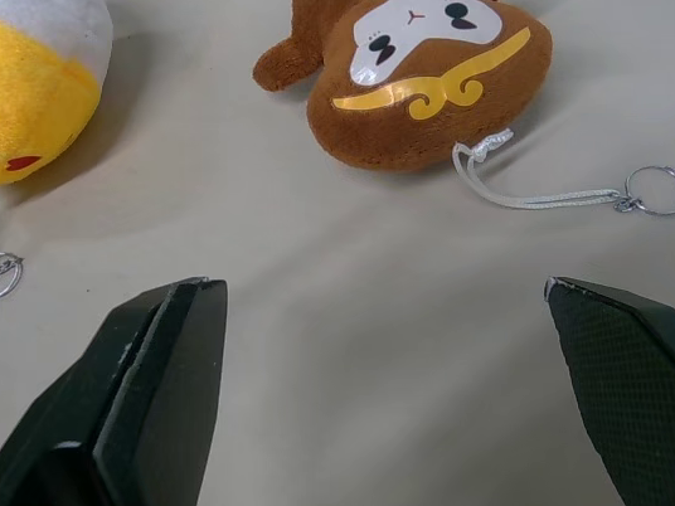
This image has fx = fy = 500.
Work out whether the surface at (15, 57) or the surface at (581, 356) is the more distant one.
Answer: the surface at (15, 57)
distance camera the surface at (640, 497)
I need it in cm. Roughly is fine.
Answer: 7 cm
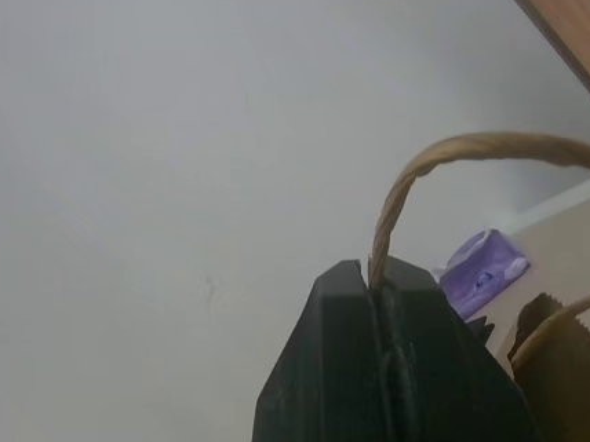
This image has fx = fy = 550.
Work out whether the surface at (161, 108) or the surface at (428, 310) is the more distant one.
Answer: the surface at (161, 108)
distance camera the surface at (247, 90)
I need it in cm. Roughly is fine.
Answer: 86 cm
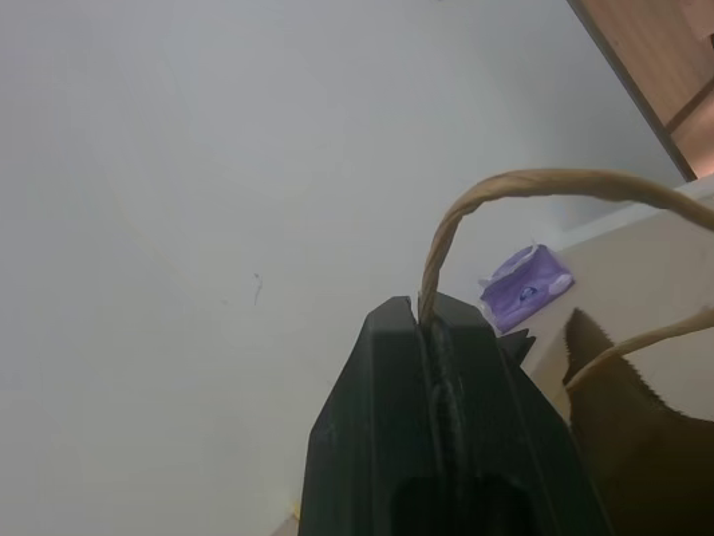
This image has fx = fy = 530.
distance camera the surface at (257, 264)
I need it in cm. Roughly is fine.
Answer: 74 cm
